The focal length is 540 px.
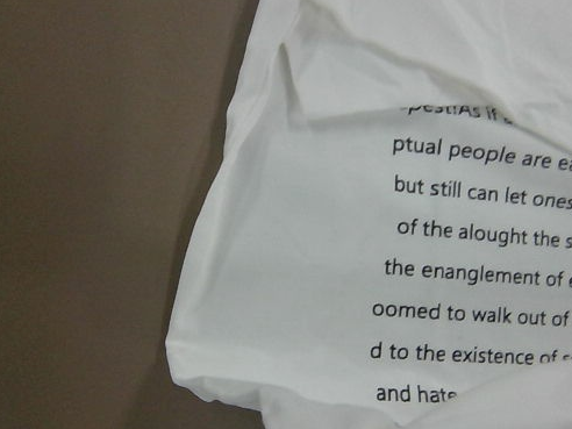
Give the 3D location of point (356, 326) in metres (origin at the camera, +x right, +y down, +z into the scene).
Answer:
(0.038, 0.060, 0.288)

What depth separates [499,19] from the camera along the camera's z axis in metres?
0.307

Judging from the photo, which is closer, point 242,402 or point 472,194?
point 242,402

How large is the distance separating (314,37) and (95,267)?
0.526 ft

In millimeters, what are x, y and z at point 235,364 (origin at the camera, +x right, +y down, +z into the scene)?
(-26, 76, 275)

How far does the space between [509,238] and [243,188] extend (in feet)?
0.512

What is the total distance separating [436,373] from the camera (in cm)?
29.5

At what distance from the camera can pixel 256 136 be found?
27.4 cm

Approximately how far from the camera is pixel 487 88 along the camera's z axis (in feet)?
0.990

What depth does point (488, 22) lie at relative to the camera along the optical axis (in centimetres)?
30.5

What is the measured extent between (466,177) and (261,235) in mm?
122

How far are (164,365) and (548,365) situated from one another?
20.6cm

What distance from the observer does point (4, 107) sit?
0.260 metres

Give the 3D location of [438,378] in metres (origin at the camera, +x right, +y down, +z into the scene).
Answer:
(0.084, 0.090, 0.295)

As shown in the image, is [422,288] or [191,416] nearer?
[191,416]

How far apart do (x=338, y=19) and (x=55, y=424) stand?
247 millimetres

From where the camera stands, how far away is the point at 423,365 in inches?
11.58

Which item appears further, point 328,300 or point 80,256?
point 328,300

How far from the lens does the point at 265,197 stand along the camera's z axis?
278mm

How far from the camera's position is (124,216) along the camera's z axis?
0.268 metres

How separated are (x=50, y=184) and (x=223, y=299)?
101 mm
